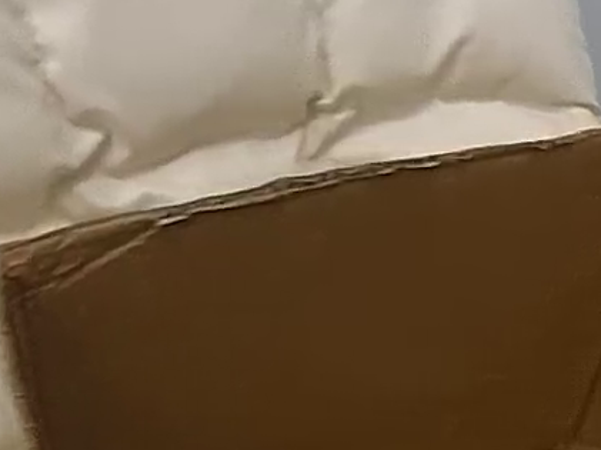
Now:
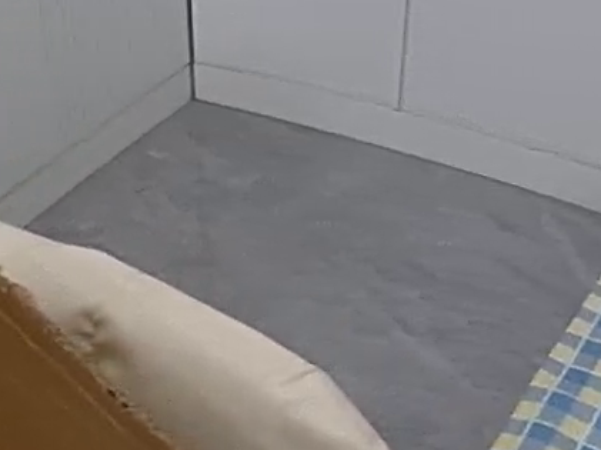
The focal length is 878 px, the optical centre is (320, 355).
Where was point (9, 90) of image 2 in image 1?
hidden
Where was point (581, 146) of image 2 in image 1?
out of view
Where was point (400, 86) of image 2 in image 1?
out of view
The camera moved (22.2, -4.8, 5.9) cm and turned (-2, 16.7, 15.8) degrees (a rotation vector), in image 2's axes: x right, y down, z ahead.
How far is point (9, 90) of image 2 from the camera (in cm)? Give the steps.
In image 1: hidden, so can't triangulate
Estimated depth ~ 120.8 cm
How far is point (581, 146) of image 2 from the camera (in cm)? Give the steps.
In image 1: out of view, so can't triangulate
Estimated depth ~ 135.7 cm
